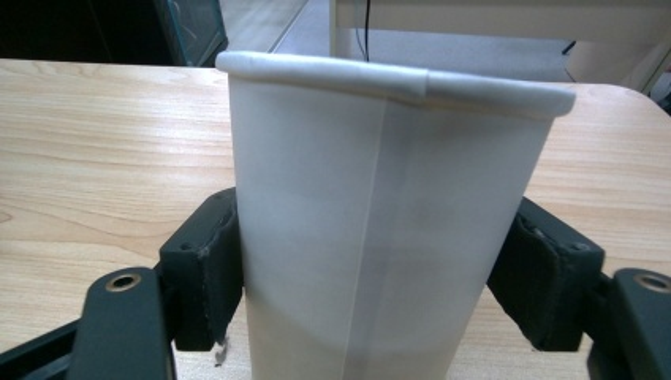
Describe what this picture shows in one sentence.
A white paper cup is held between the two dark padded fingers of a gripper, above or on a light wood-grain table.

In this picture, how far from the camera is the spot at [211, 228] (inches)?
2.9 in.

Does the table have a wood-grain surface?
Yes, the table has a light wood-grain surface.

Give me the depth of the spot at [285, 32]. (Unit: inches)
85.5 in.

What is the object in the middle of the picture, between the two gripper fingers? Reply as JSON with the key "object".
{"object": "white paper cup"}

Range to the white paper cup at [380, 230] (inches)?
2.3 in.

